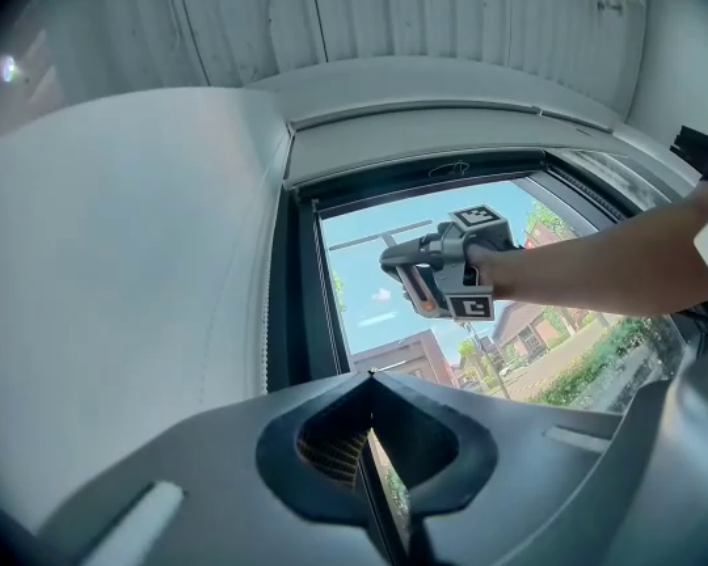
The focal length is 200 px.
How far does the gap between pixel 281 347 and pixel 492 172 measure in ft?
2.060

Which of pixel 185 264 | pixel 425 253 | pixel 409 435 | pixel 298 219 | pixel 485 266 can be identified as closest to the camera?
pixel 409 435

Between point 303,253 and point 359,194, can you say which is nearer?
point 303,253

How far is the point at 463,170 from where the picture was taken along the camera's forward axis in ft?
1.370

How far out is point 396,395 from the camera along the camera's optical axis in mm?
80

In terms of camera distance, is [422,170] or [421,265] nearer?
[421,265]

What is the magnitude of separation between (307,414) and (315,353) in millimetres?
143

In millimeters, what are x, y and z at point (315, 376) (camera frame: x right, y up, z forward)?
(-40, -95, 190)

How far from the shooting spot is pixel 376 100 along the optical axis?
79.2 centimetres

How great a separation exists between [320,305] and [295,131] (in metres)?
0.975

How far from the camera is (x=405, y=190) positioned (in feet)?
1.404

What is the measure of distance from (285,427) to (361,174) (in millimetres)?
470

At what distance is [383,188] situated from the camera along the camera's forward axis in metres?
0.423

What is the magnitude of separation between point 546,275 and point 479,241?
8.7 centimetres

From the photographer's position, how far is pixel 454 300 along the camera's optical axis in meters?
0.205

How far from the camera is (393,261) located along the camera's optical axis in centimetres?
29.0

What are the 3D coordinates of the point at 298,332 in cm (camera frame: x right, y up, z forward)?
(-6.4, -5.6, 22.1)

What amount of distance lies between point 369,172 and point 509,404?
1.556ft

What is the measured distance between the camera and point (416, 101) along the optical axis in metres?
0.803

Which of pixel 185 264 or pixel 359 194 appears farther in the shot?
pixel 359 194

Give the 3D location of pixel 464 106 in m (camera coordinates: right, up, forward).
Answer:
(0.639, 1.050, 0.819)

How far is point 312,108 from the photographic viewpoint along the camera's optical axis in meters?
0.773

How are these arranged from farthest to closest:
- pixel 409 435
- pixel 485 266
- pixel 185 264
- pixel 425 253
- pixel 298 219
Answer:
pixel 298 219 > pixel 425 253 > pixel 485 266 > pixel 185 264 > pixel 409 435
